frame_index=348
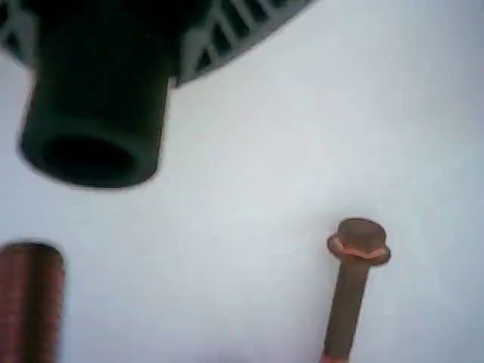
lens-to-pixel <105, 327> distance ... 209 mm.
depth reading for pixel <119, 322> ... 211 mm.
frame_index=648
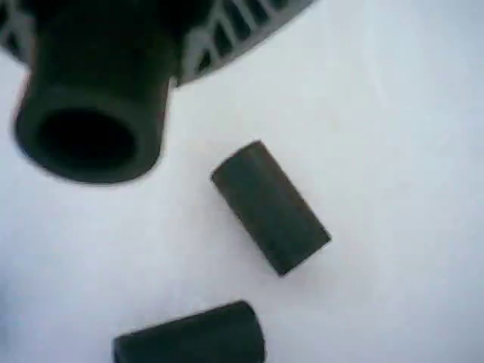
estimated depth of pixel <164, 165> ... 229 mm.
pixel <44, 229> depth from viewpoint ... 255 mm.
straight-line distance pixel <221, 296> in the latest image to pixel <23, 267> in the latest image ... 157 mm.
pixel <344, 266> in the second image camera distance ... 243 mm.
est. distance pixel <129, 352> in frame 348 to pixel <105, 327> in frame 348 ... 21 mm.
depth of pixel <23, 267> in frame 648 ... 268 mm.
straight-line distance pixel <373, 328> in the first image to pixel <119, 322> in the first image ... 160 mm.
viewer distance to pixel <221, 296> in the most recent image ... 260 mm.
